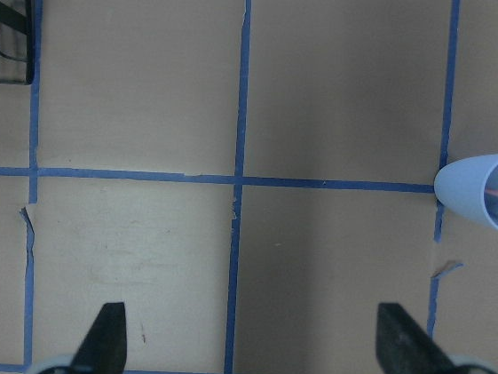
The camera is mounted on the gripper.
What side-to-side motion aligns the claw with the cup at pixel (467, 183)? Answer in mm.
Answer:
232 mm right.
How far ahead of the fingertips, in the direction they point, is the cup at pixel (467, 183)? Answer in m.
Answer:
Roughly 0.247 m.
